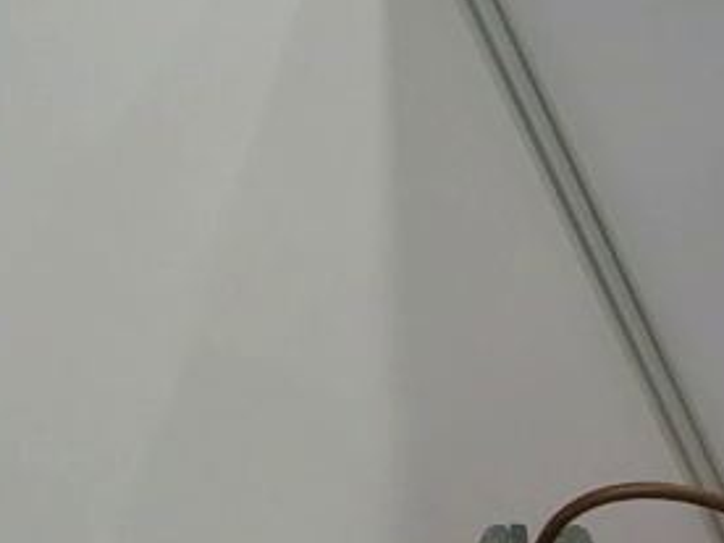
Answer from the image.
How much more distant than point x=158, y=9 is point x=457, y=24? Roughly is fine. Say it as you would aloud.
seventeen centimetres
Estimate the distance from the camera to point x=664, y=250. Roughly is fine. Say it as you would aloud.
one hundred two centimetres
please estimate depth for point x=615, y=455
Roughly is fine. Say it as you would aloud.
one hundred four centimetres
Find the depth of point x=148, y=276. Roughly is fine. Say it as you would aloud.
eighty centimetres
How far does the camera sit from point x=279, y=114? Roughly is fine. Say it as you would aloud.
eighty-nine centimetres
